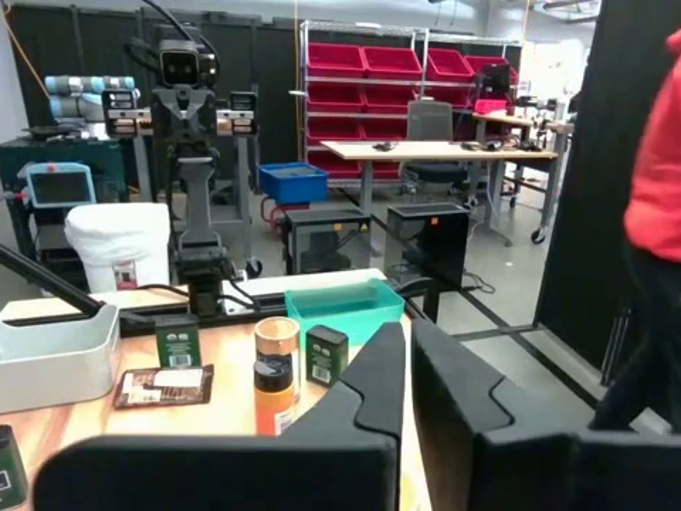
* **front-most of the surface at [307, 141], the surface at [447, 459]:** the surface at [447, 459]
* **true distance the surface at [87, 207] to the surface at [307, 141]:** 2.0 m
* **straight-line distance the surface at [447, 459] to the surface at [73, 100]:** 2.8 m
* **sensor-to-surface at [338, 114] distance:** 3.8 m
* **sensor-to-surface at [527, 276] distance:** 3.1 m
